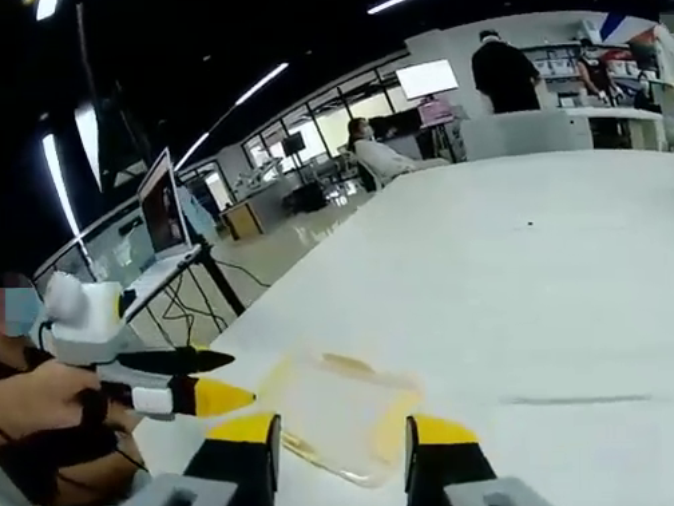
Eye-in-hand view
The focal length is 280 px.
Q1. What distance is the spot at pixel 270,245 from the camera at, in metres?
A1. 3.828 m or so.

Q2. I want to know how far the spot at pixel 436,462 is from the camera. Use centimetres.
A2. 6.3 cm or so.

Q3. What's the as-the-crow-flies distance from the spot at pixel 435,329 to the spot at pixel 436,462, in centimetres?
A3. I'd say 23.8 cm.

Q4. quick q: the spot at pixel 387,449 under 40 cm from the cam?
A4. Yes.

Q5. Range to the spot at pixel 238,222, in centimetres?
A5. Approximately 478.0 cm.

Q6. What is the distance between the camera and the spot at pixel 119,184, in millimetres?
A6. The spot at pixel 119,184 sits about 4210 mm away.

